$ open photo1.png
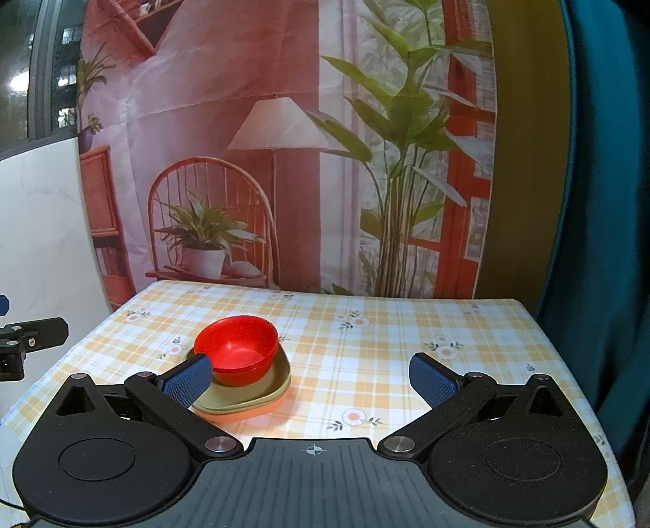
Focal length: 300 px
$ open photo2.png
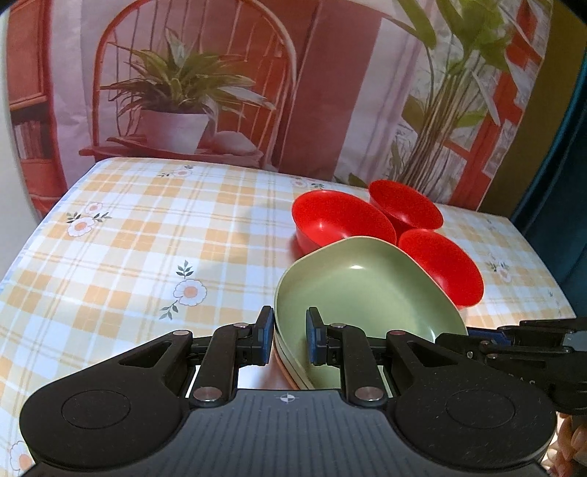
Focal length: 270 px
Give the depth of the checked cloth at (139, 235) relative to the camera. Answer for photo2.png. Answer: 28.5 centimetres
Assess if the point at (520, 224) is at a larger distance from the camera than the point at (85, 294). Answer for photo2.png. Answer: yes
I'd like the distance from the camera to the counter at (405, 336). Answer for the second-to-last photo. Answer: 53.8 centimetres
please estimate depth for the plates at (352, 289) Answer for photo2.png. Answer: 21.4 centimetres
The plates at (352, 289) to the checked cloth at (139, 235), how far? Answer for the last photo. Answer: 23.9 centimetres
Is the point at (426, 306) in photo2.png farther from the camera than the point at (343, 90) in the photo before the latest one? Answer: no
